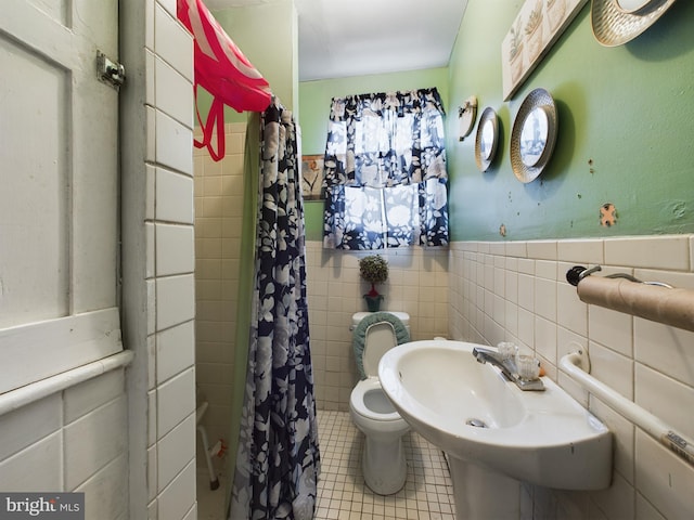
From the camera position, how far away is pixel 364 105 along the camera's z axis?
2.02 m

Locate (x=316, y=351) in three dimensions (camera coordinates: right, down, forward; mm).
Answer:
(-236, 699, 2102)

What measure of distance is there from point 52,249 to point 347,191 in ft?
5.87

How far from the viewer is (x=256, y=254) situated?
1174 millimetres

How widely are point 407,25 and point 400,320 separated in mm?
1798

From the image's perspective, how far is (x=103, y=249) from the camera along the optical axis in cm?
47

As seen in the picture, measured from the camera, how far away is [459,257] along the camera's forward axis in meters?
1.75

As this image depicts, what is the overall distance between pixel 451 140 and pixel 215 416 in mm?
2228

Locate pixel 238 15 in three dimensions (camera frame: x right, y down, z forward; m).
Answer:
(-0.62, -1.40, 1.58)

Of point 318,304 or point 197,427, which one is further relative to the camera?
point 318,304

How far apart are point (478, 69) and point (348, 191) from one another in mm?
1041

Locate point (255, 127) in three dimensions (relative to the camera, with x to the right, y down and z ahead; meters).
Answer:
(-0.41, -0.59, 1.23)

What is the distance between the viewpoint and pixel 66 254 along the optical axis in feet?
1.38

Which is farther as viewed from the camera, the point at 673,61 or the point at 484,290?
the point at 484,290

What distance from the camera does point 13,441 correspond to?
35 centimetres

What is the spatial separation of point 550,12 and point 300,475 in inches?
74.8

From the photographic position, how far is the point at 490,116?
1.21m

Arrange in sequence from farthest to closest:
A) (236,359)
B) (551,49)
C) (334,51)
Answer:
(334,51)
(236,359)
(551,49)

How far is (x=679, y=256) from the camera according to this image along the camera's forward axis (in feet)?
1.51

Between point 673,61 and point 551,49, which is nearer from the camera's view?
point 673,61

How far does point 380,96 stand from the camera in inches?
79.2

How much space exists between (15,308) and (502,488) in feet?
3.69

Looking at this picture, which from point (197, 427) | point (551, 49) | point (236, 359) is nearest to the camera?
point (551, 49)
